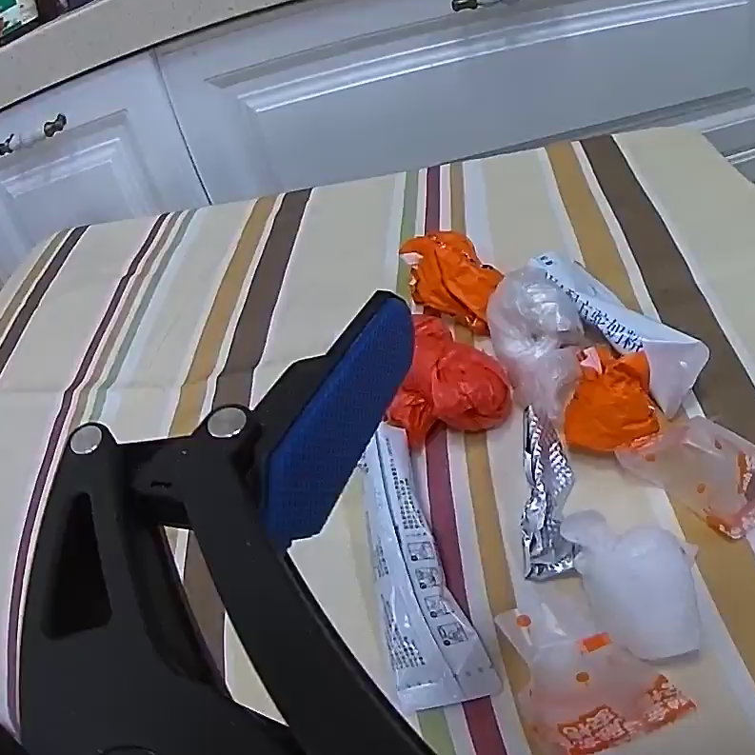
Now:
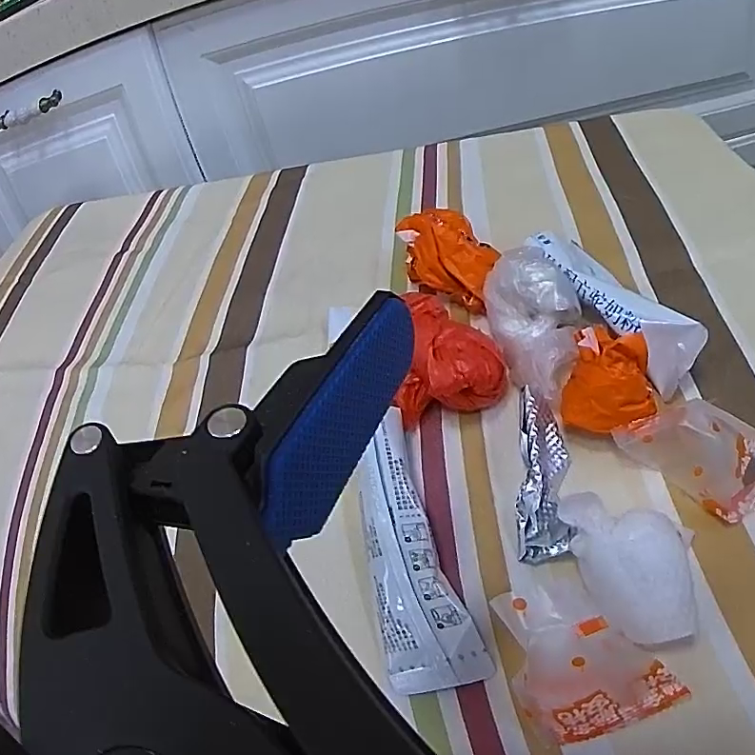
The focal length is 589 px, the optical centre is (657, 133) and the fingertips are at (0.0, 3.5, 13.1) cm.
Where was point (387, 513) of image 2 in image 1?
[394, 532]
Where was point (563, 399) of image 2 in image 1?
[566, 418]
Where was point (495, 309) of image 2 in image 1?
[498, 330]
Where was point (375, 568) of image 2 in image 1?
[382, 587]
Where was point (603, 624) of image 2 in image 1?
[606, 640]
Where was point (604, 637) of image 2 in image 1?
[608, 653]
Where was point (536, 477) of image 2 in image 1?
[540, 496]
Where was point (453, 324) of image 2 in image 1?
[457, 345]
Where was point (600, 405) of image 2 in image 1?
[603, 424]
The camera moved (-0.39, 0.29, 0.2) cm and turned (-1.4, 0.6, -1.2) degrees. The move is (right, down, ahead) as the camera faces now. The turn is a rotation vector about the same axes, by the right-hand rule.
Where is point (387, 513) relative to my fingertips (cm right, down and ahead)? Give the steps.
Same point in image 1: (394, 532)
Lens distortion: too large to triangulate
Depth by eye ≈ 18.6 cm
Right of the camera ≈ -11.1 cm
Down from the camera ≈ 15.7 cm
Offset = (right, down, depth) - fingertips = (-11.1, 15.7, 18.6) - (0.0, 3.5, 13.1) = (-11.1, 12.2, 5.5) cm
Between the fingers? no
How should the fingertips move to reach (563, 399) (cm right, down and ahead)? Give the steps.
Same point in image 1: (566, 418)
Lens distortion: too large to triangulate
Depth by eye ≈ 24.2 cm
Right of the camera ≈ -4.2 cm
Down from the camera ≈ 11.9 cm
Offset = (right, down, depth) - fingertips = (-4.2, 11.9, 24.2) - (0.0, 3.5, 13.1) = (-4.2, 8.4, 11.1) cm
Between the fingers? no
